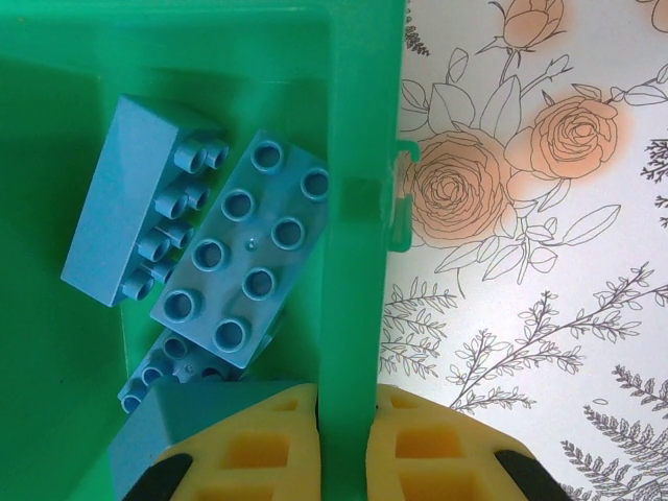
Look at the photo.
the green bin near 360,157 observed depth	57 millimetres
the spot at 446,461 observed depth	61 millimetres
lens-to-spot at 223,203 distance	115 millimetres
the spot at 4,316 distance from viewpoint	118 millimetres
lens-to-spot at 185,287 distance	120 millimetres
the spot at 527,246 depth (from camera)	144 millimetres
estimated 3D distance, the spot at 109,67 to the green bin near 360,157	113 millimetres
Euclidean distance the spot at 223,203 to the spot at 446,461	86 millimetres
